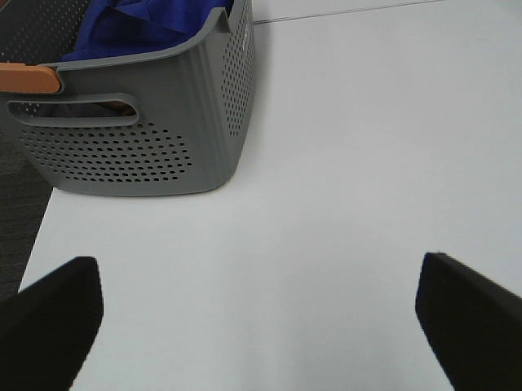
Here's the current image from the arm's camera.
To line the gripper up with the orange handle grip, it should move 17.9 cm to the left and 3.1 cm up.
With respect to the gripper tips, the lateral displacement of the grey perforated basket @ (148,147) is 10.5 cm to the left.
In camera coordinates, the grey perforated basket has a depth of 39.5 cm.
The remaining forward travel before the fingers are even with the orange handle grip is 23.0 cm.
